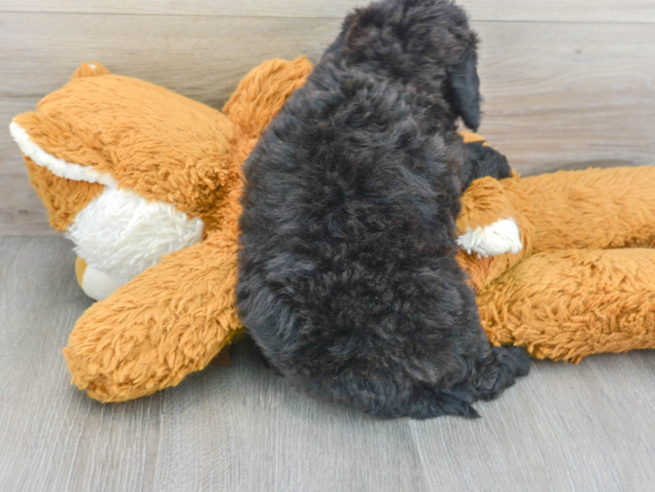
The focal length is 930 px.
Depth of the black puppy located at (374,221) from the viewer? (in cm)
approximately 62.9 cm

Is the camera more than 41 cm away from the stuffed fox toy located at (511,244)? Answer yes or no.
yes

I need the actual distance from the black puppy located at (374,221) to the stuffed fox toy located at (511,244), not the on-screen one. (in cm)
approximately 12.4 cm

